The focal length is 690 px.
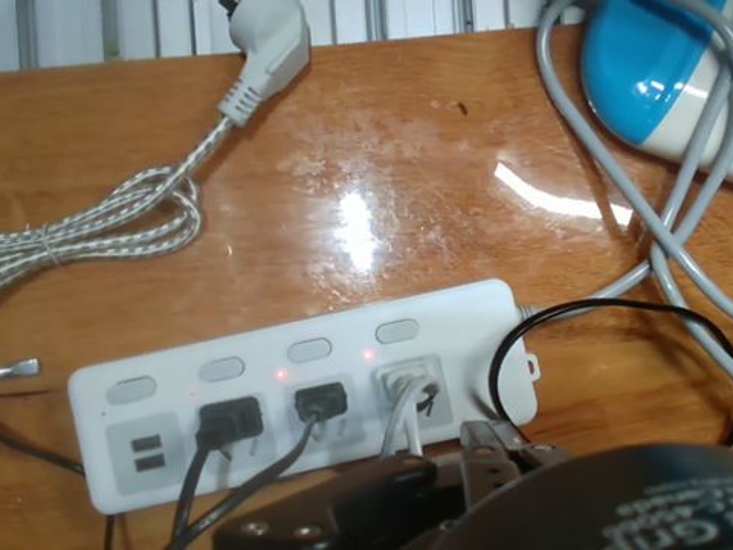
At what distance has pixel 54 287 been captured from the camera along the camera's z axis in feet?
1.17

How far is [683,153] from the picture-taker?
33.5 cm

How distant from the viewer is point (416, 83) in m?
0.36

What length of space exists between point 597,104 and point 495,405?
0.514ft

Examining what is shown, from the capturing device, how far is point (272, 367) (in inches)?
12.75

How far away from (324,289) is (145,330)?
94 millimetres

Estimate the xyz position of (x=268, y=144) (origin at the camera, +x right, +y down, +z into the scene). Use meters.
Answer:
(-0.051, -0.068, 0.358)

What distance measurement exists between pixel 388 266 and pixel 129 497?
167 mm

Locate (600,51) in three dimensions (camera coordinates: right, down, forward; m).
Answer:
(0.113, -0.108, 0.335)

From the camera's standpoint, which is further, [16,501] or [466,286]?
[16,501]

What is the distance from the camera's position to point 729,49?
310mm

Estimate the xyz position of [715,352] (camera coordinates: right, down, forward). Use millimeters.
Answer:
(164, 36, 326)

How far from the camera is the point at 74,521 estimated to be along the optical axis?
0.35 m

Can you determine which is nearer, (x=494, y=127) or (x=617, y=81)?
(x=617, y=81)

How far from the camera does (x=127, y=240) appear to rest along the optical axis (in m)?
0.35

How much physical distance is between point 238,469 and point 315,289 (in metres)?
0.10

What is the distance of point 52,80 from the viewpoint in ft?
1.18

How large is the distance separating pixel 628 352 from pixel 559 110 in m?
0.13

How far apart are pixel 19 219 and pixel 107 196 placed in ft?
0.17

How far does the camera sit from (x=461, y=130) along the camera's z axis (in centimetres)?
35.7
